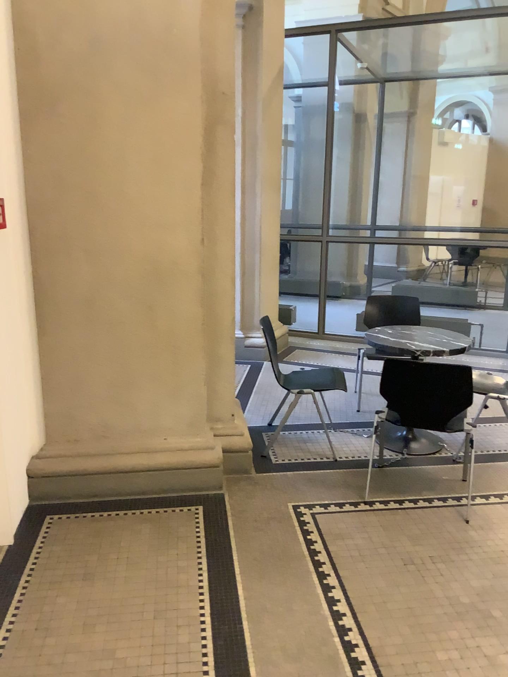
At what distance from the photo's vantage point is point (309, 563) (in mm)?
2461

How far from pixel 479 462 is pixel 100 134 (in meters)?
2.66

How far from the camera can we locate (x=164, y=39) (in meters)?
2.62

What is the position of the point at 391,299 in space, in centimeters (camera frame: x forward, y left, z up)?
(457, -113, 26)

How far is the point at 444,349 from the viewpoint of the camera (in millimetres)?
3361

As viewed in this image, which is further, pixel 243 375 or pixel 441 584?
pixel 243 375

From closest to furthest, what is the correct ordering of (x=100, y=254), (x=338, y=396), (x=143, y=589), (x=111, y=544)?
1. (x=143, y=589)
2. (x=111, y=544)
3. (x=100, y=254)
4. (x=338, y=396)

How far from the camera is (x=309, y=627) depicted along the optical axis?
211 centimetres

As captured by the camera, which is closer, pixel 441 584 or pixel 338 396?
pixel 441 584

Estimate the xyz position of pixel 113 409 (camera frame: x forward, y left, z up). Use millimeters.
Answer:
(3002, 743, -421)

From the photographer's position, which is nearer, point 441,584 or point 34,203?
point 441,584

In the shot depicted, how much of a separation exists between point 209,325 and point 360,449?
4.27 feet

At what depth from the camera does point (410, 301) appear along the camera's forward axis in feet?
14.9

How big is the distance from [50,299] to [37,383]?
1.49ft

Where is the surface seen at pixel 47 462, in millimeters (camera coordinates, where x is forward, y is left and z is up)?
(2967, 1084, -696)

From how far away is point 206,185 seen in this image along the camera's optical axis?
290 cm

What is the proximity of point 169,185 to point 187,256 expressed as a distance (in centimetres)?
36

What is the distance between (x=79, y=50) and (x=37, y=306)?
4.05ft

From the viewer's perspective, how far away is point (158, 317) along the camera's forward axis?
2924 mm

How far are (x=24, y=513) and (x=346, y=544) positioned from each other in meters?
1.58

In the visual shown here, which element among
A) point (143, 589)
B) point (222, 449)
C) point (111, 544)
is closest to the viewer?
point (143, 589)

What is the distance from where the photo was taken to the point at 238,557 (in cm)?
249

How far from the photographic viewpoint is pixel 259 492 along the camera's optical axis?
3057mm
